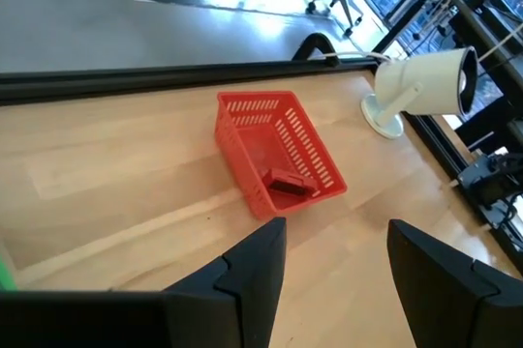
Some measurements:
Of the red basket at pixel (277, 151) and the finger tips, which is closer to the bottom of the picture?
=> The finger tips
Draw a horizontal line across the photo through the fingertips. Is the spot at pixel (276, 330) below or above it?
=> Below
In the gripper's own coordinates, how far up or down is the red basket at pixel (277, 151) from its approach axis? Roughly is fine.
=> Down: 0.06 meters
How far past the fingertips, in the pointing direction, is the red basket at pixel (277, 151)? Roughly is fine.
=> 0.31 meters
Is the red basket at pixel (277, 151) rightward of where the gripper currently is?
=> No
